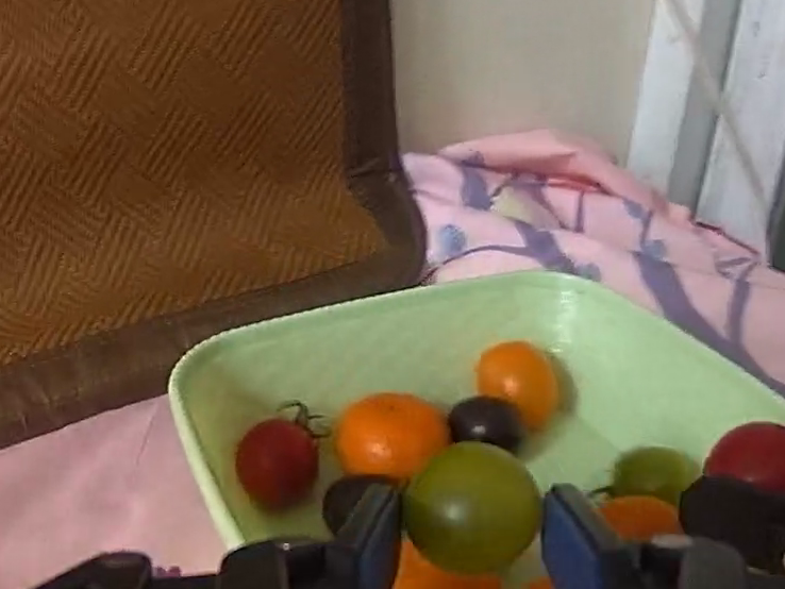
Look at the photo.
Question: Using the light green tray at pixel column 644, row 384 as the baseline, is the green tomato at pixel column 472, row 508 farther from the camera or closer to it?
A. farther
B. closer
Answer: B

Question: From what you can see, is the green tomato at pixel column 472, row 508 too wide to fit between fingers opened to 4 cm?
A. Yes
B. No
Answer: B

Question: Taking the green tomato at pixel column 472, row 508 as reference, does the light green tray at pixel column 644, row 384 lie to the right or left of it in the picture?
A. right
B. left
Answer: A

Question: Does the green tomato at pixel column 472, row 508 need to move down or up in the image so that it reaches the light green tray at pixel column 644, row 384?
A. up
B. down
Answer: A

